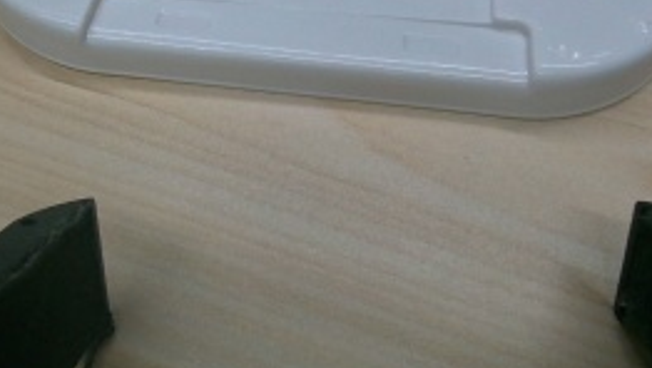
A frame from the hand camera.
depth at the surface at (357,167): 0.112 meters
the surface at (459,118)–the surface at (237,247) distance: 0.055 meters
the surface at (237,247) z distance from camera: 0.103 meters
